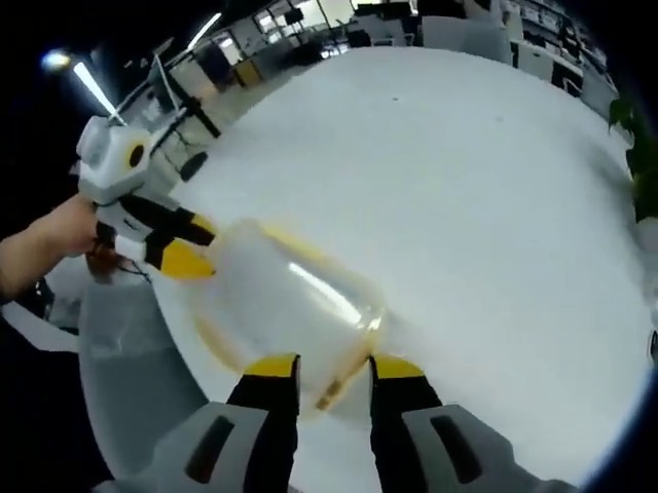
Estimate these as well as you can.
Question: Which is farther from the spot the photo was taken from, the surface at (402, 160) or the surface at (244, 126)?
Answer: I think the surface at (244, 126).

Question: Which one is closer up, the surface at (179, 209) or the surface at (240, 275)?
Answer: The nearer one is the surface at (179, 209).

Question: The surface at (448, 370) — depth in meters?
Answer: Approximately 0.154 meters.

